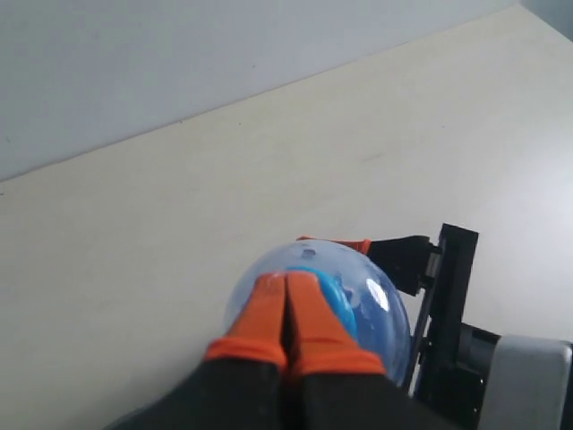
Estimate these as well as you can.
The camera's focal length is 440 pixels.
### how far away is the surface at (180, 167) from the camera in this shot
Measure in centimeters. Tell me briefly.
It's roughly 39.9 centimeters from the lens.

### the surface at (265, 382) further from lens than the surface at (165, 50)
Answer yes or no.
No.

### what's the real distance the surface at (265, 382) to the surface at (165, 50)
Measure in centimeters. Tell me briefly.
Straight line: 39.8 centimeters.

### How far from the camera would you say the surface at (473, 239) is (centimeters)? Tell me briefly.
Roughly 21.0 centimeters from the viewpoint.

### How much distance separates the camera from the surface at (202, 390) (centimeters)? Tell me briefly.
About 6.7 centimeters.

